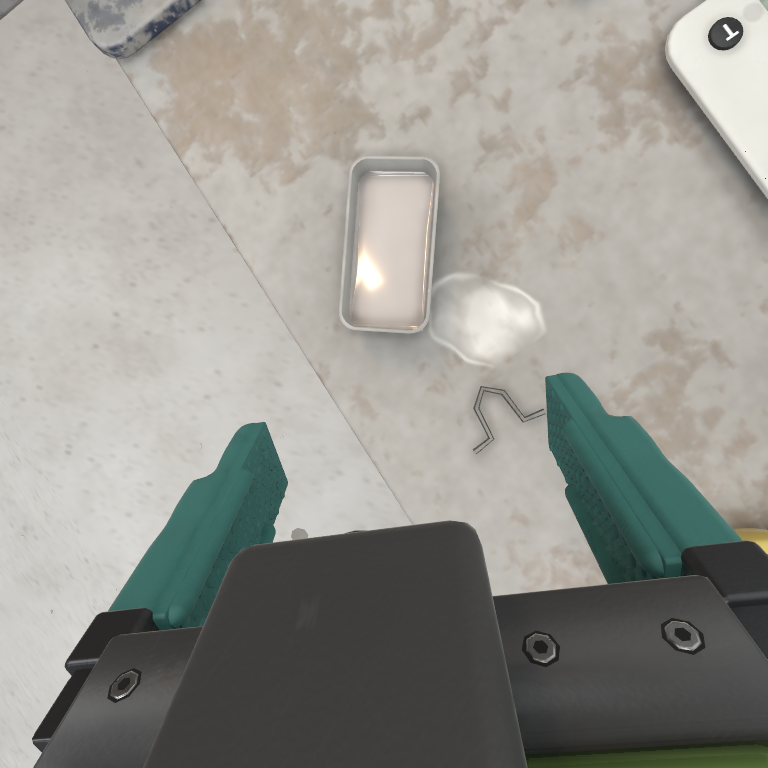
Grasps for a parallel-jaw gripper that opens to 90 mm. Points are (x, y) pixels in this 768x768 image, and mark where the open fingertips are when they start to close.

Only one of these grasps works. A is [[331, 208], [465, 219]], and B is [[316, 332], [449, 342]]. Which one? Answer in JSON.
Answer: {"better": "A", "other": "off_balance"}

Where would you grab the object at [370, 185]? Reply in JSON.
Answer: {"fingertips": [[337, 256], [452, 260]]}

